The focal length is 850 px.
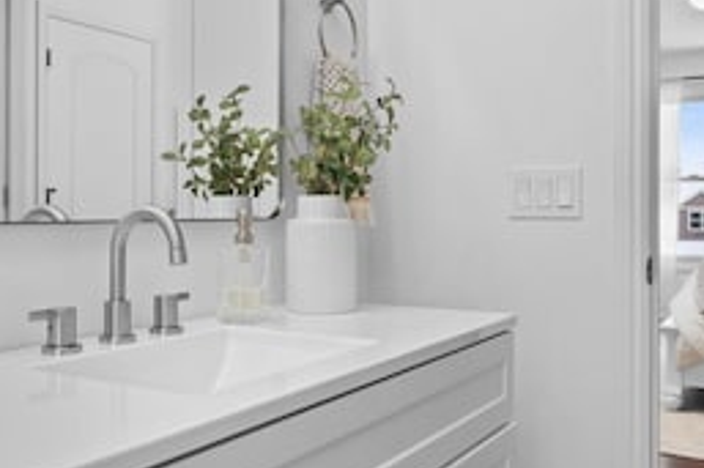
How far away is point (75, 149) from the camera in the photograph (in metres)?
1.38

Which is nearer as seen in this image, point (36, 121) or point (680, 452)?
point (36, 121)

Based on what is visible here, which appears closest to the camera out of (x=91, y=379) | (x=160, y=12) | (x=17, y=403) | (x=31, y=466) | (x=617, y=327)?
(x=31, y=466)

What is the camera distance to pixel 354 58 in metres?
2.12

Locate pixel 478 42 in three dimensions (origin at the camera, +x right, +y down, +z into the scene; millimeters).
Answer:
(296, -458, 2005)

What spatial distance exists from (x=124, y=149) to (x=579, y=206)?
993mm

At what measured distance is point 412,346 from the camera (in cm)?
127

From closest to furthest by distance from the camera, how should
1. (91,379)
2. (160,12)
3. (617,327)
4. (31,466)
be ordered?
(31,466), (91,379), (160,12), (617,327)

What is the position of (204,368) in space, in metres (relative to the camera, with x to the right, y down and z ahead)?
(-0.25, 0.22, 1.41)

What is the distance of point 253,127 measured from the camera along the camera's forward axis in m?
1.77

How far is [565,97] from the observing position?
1892 millimetres

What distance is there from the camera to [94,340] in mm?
1349

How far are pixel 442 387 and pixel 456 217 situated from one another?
76 centimetres

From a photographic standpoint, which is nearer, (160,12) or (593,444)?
(160,12)

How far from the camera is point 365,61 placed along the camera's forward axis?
2.16 metres

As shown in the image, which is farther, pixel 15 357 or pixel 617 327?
pixel 617 327

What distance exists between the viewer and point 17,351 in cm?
126

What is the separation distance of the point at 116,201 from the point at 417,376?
595 millimetres

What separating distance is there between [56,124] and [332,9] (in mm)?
899

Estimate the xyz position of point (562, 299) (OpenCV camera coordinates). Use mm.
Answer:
(466, 142, 1918)

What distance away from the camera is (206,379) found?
1416mm

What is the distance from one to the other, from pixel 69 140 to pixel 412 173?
97cm

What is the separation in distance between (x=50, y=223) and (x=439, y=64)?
42.8 inches
